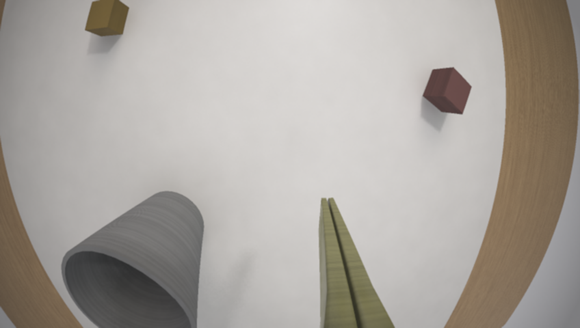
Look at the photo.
### Is it the cube at [447, 90] or the cup at [150, 249] that's farther from the camera?
the cube

### Guess how far the block at [107, 18] is from the lens. Roughly is fine.
12 centimeters

### Find the depth of the spot at [59, 256]. Roughly is fine.
18 centimeters

### At what distance from the camera does the spot at [455, 296] appear? Roughly is fine.
31 centimeters

### What is the distance between the camera and the spot at [437, 303]? Roughly is fine.
30 centimeters

### Is the spot at [218, 86] more than 10 centimeters from where the picture was taken? (Y/N)
Y

### Depth to the spot at [477, 269], please. Roughly is fine.
154 centimeters

### In this picture, how far from the camera is the spot at [330, 121]? Roughly is fine.
19 centimeters

